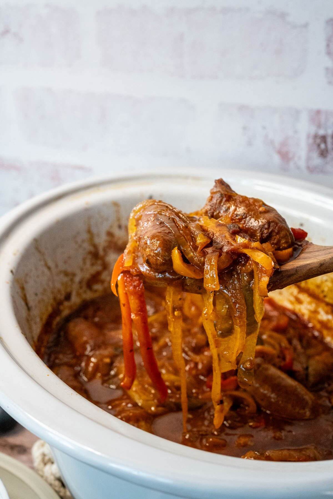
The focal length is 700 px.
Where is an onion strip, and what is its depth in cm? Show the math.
Location: (178, 341)
Edges: (171, 286), (186, 430)
Size in the image = sqrt((186 - 171)^2 + (430 - 286)^2) = 145 px
Actual size ≈ 7.4 cm
Depth = focal length * actual size / size in the image = 700 * 7.4 / 145 = 35.7 cm
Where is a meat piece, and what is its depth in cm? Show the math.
Location: (248, 215)
Edges: (210, 193), (294, 241)
Size in the image = sqrt((294 - 210)^2 + (241 - 193)^2) = 97 px
Actual size ≈ 4.9 cm
Depth = focal length * actual size / size in the image = 700 * 4.9 / 97 = 35.4 cm
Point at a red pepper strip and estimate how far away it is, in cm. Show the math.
Location: (143, 331)
Edges: (128, 272), (161, 401)
Size in the image = sqrt((161 - 128)^2 + (401 - 272)^2) = 133 px
Actual size ≈ 7.0 cm
Depth = focal length * actual size / size in the image = 700 * 7.0 / 133 = 36.8 cm
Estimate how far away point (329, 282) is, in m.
0.445
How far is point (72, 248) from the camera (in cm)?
46.6
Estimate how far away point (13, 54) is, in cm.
55.0
